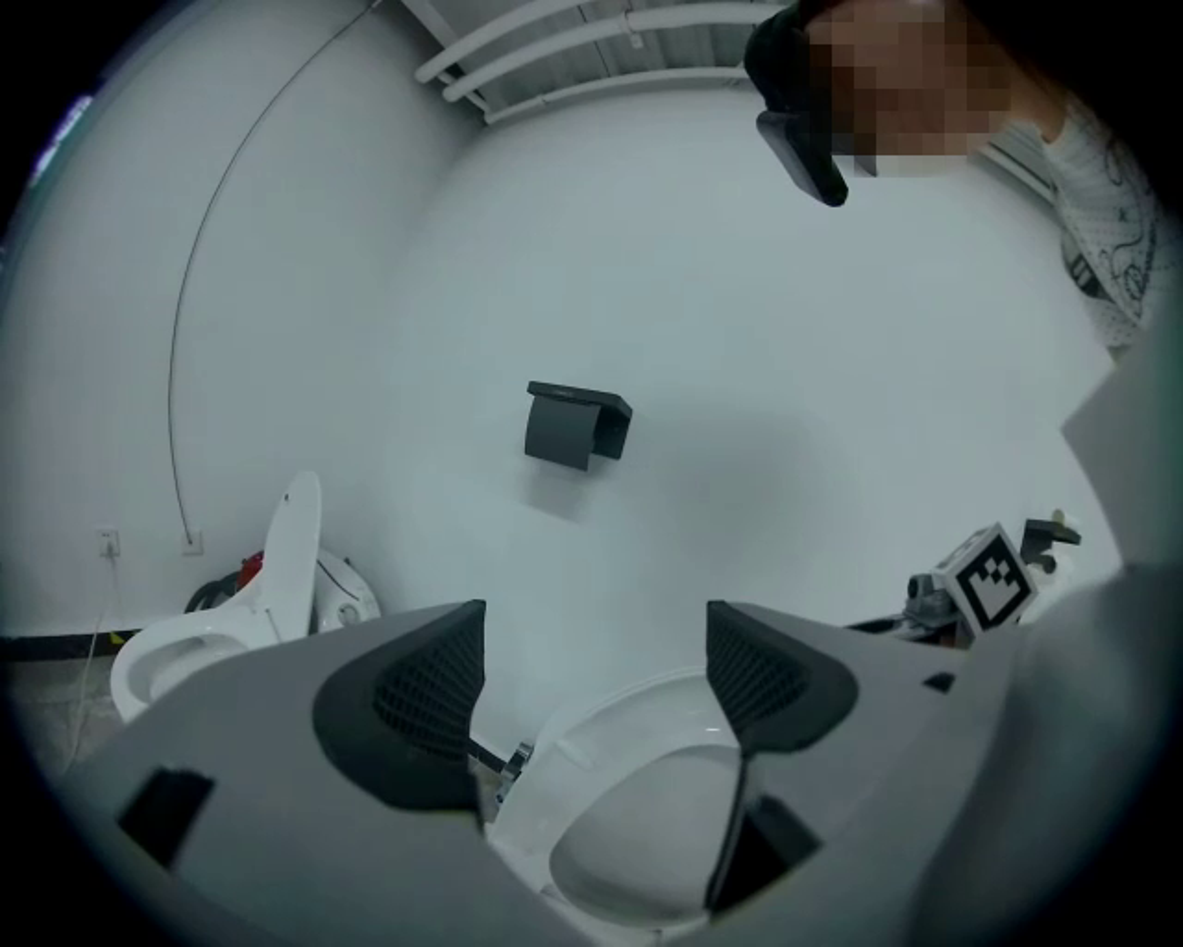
- Let's figure out how wide the black holder is. Use cm. Roughly is fine. Format: JSON
- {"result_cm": 18}
- What's the z-distance of the black holder from the camera in cm? Roughly is fine. Format: JSON
- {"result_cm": 44}
